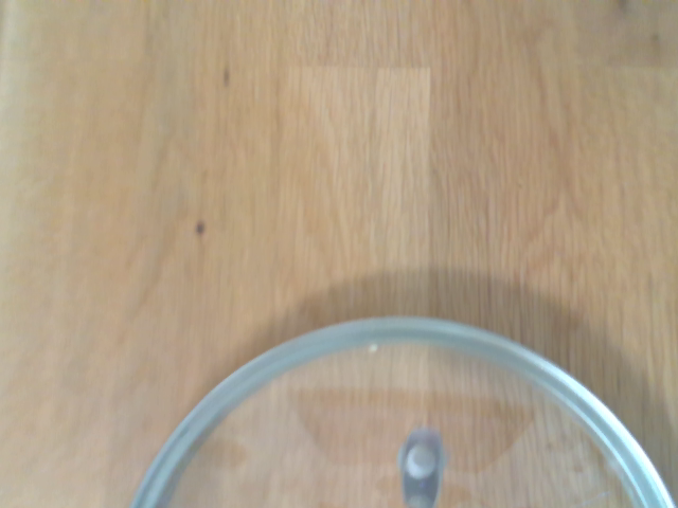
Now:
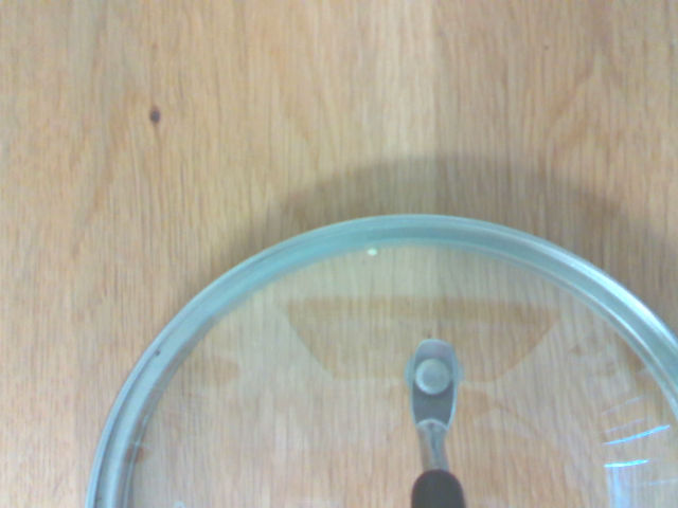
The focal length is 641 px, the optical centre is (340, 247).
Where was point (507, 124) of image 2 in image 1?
[489, 246]
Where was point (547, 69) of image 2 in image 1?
[520, 203]
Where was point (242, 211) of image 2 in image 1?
[266, 308]
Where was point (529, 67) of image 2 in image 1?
[506, 201]
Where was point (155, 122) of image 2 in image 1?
[200, 233]
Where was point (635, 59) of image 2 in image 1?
[592, 199]
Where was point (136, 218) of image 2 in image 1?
[177, 312]
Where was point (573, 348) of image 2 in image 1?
[546, 444]
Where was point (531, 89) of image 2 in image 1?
[508, 219]
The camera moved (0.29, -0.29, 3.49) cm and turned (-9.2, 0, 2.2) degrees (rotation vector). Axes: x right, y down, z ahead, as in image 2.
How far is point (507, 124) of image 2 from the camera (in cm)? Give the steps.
Same point in image 1: (489, 246)
Lens distortion: small
Corrected for the turn = (489, 246) rotated by (9.2, 0, -2.2) degrees = (489, 136)
Parallax in x = 489 - 507 = -18 px
Pixels from centre = 489 - 340 = 149 px
Depth = (focal length · move right - pixels from centre · move ahead) / parallax = (641 · 0.29 - 149 · 3.49) / (-18) = (185.89 - 520.01) / (-18) = -334.12 / (-18) = 18.6 cm
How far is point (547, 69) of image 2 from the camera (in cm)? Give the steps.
Same point in image 1: (520, 203)
Lens distortion: small
Corrected for the turn = (520, 203) rotated by (9.2, 0, -2.2) degrees = (521, 90)
Parallax in x = 521 - 547 = -26 px
Pixels from centre = 521 - 340 = 181 px
Depth = (focal length · move right - pixels from centre · move ahead) / parallax = (641 · 0.29 - 181 · 3.49) / (-26) = (185.89 - 631.69) / (-26) = -445.8 / (-26) = 17.1 cm
